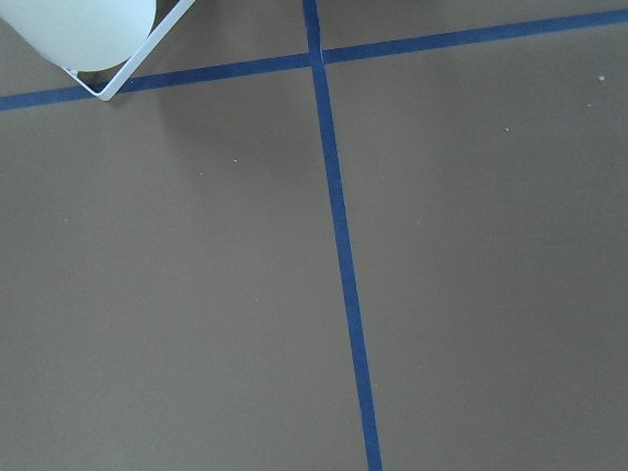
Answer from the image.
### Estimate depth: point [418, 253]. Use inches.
approx. 14.2 inches

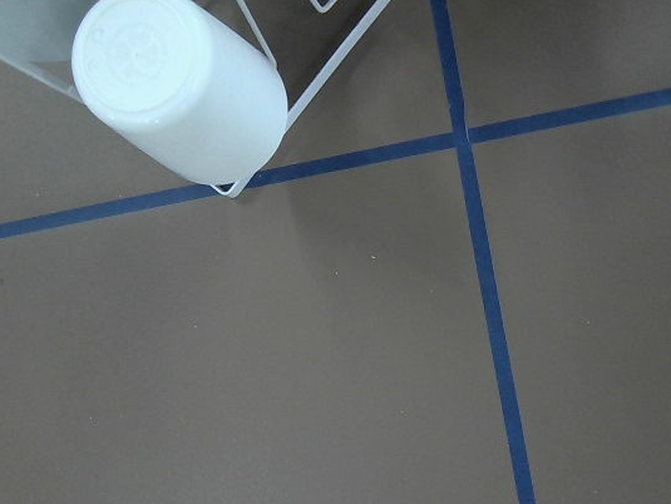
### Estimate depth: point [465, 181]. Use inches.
approx. 14.2 inches

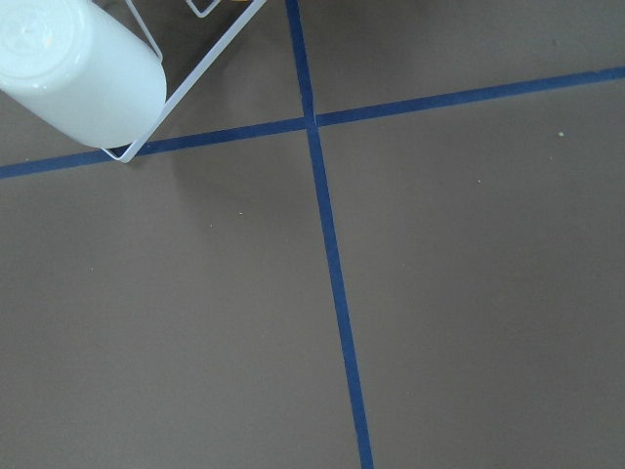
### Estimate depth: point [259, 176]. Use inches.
approx. 14.3 inches

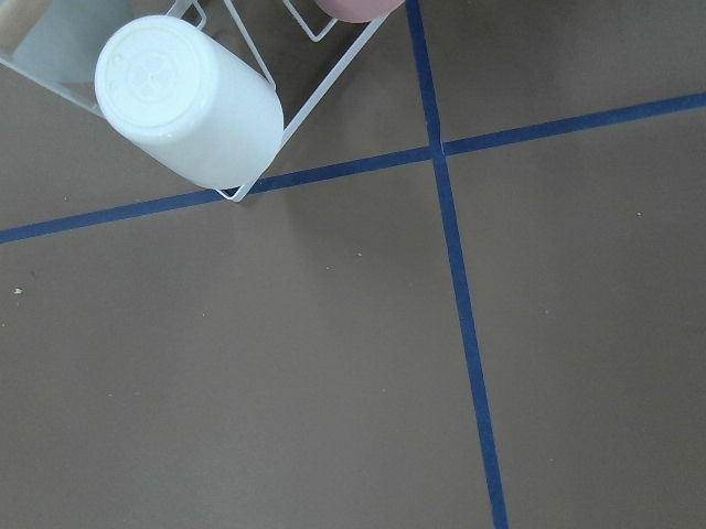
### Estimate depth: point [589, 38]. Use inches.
approx. 13.9 inches

